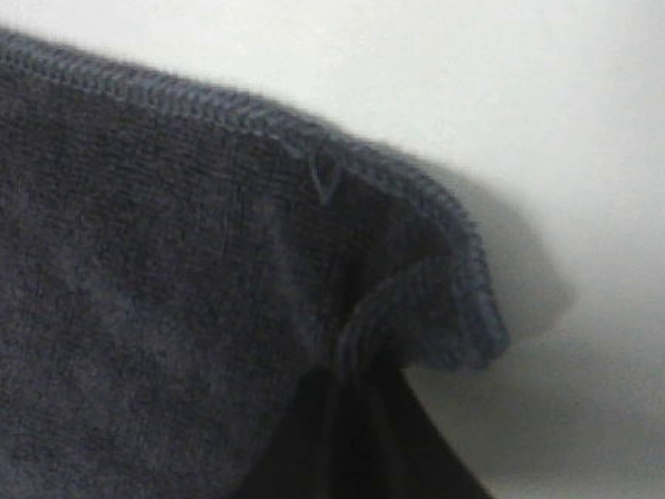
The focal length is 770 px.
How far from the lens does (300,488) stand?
84 millimetres

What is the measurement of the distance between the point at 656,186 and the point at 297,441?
61mm

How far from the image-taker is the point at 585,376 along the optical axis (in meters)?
0.12

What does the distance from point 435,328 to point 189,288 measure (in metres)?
0.04

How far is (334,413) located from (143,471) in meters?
0.06

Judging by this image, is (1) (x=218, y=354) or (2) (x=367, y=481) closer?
(2) (x=367, y=481)

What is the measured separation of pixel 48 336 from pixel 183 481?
0.04m

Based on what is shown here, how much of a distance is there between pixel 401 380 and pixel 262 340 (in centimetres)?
2.9

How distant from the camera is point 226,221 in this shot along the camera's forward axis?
132 mm

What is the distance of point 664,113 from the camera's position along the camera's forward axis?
0.351ft

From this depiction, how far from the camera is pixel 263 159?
12.7 centimetres

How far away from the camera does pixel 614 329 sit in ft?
0.38

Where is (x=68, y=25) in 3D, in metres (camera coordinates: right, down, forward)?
(-0.046, -0.040, 0.137)

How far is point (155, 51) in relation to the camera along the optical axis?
0.13 metres

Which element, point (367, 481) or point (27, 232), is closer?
point (367, 481)

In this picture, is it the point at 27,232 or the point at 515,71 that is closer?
the point at 515,71

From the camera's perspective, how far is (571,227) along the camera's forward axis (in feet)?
0.37

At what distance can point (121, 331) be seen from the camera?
141mm

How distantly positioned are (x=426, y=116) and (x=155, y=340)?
0.205 feet

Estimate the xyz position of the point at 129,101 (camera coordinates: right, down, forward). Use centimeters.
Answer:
(-3.5, -2.6, 13.5)

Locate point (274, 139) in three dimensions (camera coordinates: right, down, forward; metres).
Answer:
(-0.009, -0.018, 0.126)
